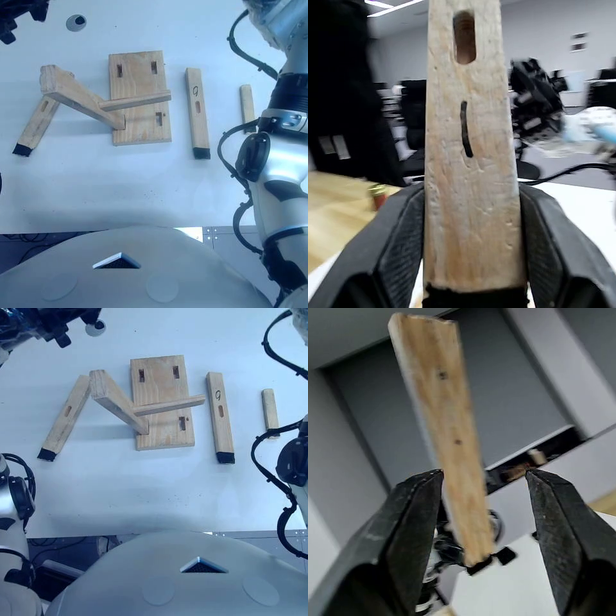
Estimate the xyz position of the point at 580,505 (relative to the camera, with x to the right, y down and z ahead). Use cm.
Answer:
(3.9, 1.4, 6.0)

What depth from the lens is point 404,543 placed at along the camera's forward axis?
2.47 inches

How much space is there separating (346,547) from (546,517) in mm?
66

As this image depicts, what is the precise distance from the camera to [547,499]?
0.069m

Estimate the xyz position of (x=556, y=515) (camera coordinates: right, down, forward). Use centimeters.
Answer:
(3.2, 1.8, 6.2)

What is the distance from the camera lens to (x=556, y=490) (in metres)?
0.066

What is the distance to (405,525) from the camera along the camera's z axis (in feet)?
0.208

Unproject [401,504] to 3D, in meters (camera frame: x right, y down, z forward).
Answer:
(-0.020, 0.014, 0.066)

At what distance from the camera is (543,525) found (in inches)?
2.92

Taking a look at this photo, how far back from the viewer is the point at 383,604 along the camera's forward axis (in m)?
0.059

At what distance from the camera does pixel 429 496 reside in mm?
83

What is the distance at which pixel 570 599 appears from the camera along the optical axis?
0.056m

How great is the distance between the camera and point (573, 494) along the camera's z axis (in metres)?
0.064
